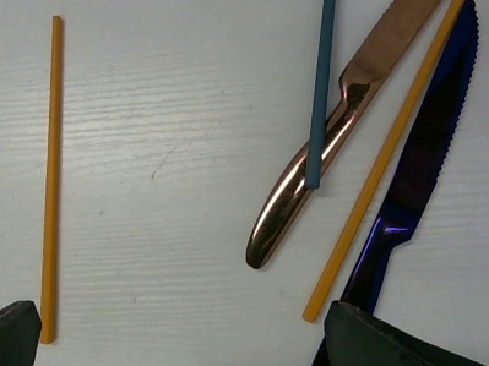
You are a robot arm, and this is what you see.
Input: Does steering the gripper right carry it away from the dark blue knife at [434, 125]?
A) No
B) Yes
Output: A)
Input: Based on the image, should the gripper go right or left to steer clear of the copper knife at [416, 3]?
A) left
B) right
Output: A)
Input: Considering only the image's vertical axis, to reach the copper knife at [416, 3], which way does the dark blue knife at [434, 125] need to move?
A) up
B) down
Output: A)
